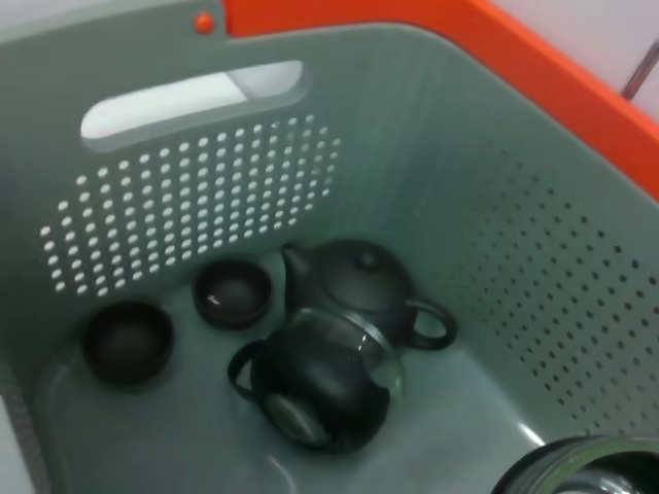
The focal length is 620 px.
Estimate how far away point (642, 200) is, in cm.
26.8
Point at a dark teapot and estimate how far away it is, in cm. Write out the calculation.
Position in the image: (344, 277)
Edge pixels: (285, 263), (451, 316)
Apparent size = √((451 − 285)² + (316 − 263)²) = 174 px
True size ≈ 10.2 cm
Distance = focal length × true size / apparent size = 620 × 10.2 / 174 = 36.3 cm
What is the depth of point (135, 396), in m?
0.34
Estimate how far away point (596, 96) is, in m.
0.27
